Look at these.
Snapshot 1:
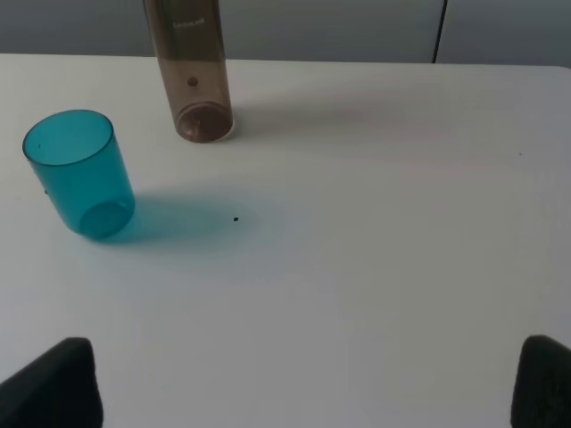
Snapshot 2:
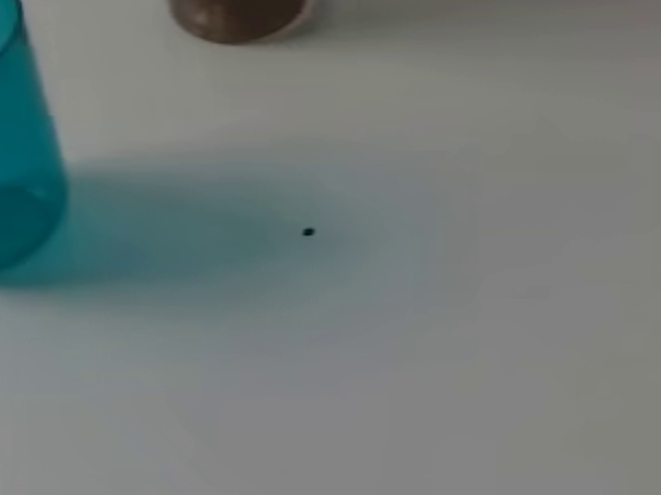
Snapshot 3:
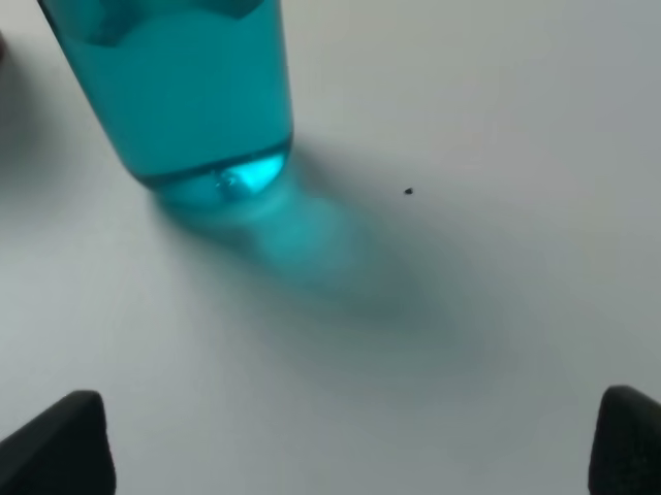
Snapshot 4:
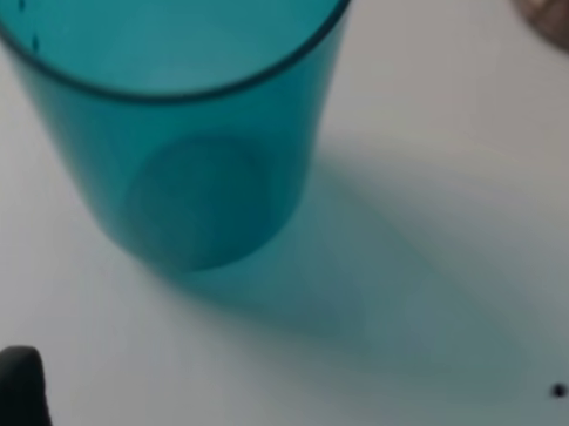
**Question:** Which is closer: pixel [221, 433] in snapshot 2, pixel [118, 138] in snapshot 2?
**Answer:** pixel [221, 433] in snapshot 2

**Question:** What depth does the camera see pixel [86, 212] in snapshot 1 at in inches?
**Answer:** 17.8

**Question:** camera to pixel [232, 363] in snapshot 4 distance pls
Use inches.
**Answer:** 8.2

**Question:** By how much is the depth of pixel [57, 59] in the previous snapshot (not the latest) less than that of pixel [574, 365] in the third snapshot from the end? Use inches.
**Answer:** 6.4

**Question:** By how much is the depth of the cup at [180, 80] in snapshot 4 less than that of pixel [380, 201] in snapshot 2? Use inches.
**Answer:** 10.2

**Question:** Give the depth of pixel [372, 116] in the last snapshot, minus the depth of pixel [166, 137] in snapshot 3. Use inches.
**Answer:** 1.5

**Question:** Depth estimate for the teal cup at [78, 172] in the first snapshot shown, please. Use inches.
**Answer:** 16.5

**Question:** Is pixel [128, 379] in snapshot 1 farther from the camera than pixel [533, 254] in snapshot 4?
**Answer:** yes

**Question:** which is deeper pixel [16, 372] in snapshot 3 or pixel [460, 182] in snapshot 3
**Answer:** pixel [460, 182] in snapshot 3

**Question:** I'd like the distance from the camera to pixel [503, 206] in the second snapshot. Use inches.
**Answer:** 19.7

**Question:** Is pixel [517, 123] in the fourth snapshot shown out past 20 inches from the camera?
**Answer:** no

